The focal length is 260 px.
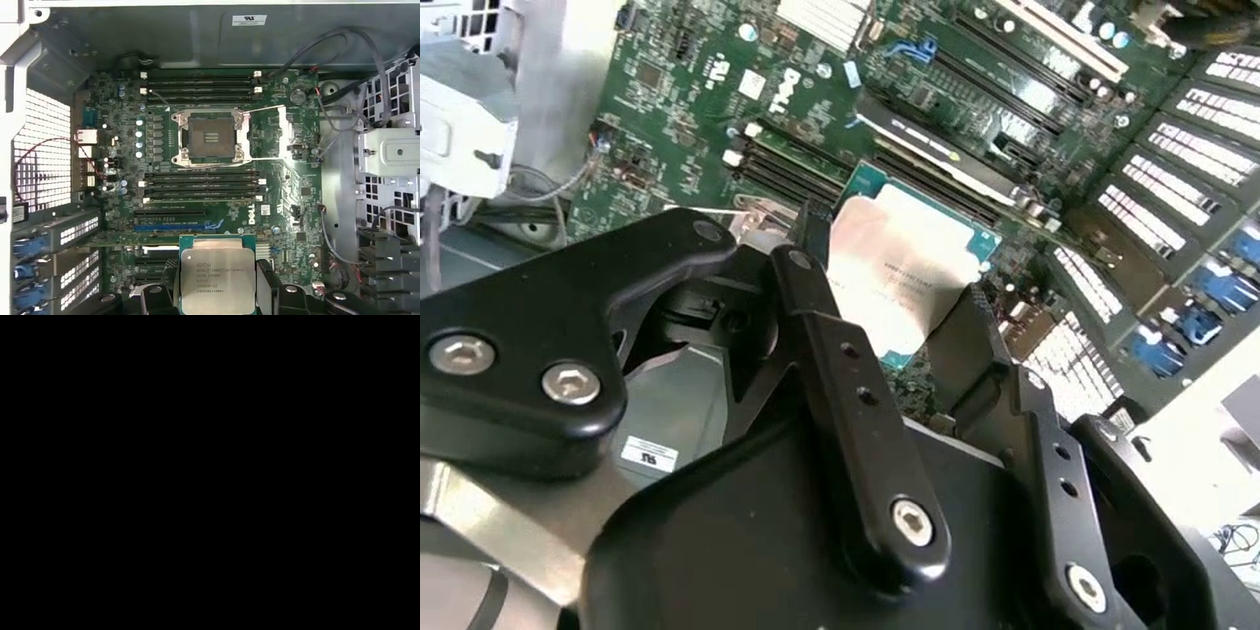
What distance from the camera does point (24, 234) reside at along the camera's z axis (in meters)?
0.212

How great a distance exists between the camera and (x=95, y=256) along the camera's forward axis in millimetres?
310

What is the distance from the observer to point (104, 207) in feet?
1.093

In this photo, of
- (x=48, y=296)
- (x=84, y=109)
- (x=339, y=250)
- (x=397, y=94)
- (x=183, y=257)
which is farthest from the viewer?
(x=339, y=250)

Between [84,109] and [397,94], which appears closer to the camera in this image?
[397,94]

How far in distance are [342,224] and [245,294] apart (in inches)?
10.37

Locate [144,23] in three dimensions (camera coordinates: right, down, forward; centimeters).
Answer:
(-5.9, -12.4, 23.3)

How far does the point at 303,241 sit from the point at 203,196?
14.3 centimetres

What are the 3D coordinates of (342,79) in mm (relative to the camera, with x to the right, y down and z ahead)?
(185, -114, 361)

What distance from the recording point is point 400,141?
258 mm

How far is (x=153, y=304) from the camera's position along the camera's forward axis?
0.095m

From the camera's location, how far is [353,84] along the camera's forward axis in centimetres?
35.2

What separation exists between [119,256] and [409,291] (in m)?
0.326

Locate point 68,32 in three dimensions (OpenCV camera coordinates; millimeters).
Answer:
(-132, -118, 238)

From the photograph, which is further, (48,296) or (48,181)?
(48,181)

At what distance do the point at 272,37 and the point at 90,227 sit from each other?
28.8 centimetres

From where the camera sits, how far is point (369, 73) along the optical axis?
356 millimetres

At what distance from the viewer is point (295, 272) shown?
13.13 inches

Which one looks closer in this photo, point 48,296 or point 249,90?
point 48,296

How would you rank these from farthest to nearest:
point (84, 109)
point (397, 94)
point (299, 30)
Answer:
1. point (84, 109)
2. point (397, 94)
3. point (299, 30)

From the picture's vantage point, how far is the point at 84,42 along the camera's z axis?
0.263m

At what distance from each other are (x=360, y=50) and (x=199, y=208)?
266 mm

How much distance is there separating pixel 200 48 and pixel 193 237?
22.1 centimetres
